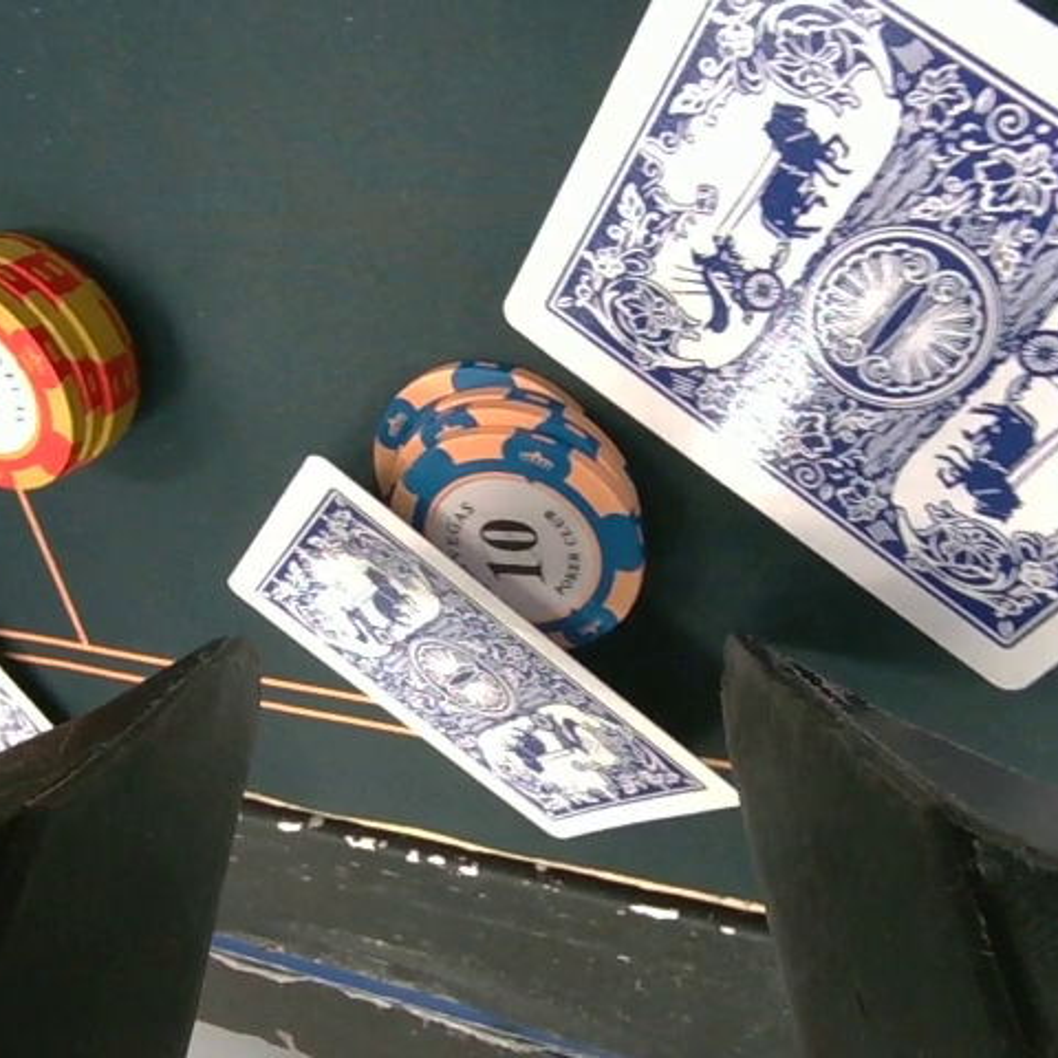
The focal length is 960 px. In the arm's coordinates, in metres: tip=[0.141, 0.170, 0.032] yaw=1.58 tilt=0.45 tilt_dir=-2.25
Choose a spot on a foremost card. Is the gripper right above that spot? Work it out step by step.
Foremost card: at (1003, 329)
Where the gripper would land: (509, 662)
Offset right in the picture ≈ 0.060 m
Offset up in the picture ≈ 0.063 m
Picture right, in the arm's axes = (cos(yaw), sin(yaw)) = (cos(1.58), sin(1.58)) = (-0.009, 1.000)
Picture up, in the arm's axes = (-sin(yaw), cos(yaw)) = (-1.000, -0.009)
Move = offset right × picture right + offset up × picture up = 0.060 × (-0.009, 1.000) + 0.063 × (-1.000, -0.009) = (-0.064, 0.059) m
Goal = tip + move = (0.141, 0.170) + (-0.064, 0.059) = (0.077, 0.229) m
Length of the move = √((-0.064)² + 0.059²) = 0.087 m
Lined up (within 0.02 m)? 0.087 ≥ 0.02, so no
